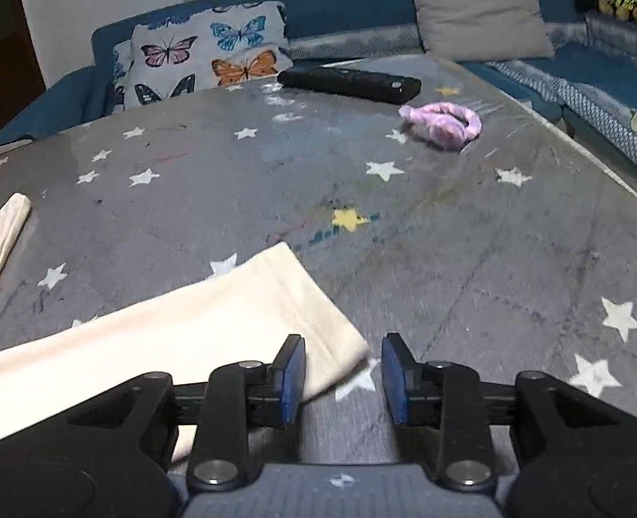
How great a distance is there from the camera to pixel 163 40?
1332 millimetres

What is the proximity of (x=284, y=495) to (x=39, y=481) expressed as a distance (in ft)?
0.121

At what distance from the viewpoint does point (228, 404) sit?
80 millimetres

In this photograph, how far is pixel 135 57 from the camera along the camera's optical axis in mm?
1347

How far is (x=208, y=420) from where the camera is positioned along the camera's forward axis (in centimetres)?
7.3

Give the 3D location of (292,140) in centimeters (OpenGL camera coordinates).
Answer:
(-2.2, 9.7, -34.3)

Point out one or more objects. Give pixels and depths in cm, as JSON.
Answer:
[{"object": "long black box", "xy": [351, 82], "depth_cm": 40.2}, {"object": "butterfly cushion", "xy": [203, 54], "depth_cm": 131.6}, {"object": "blue sofa", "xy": [342, 4], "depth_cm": 151.3}, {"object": "plain cushion", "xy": [478, 10], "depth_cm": 145.8}]

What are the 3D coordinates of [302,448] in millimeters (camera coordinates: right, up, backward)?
(-6, -69, -147)

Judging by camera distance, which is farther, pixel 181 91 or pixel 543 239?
pixel 181 91

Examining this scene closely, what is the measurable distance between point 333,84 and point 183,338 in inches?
12.98

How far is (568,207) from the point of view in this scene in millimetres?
229

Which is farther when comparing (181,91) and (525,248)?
(181,91)

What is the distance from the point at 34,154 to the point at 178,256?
0.364m

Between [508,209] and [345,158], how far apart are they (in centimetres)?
12.6

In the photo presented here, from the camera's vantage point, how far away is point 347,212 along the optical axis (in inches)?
10.06

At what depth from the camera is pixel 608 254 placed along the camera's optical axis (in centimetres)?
19.4

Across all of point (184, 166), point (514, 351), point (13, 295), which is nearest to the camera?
point (514, 351)

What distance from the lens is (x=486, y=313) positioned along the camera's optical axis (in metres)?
0.182
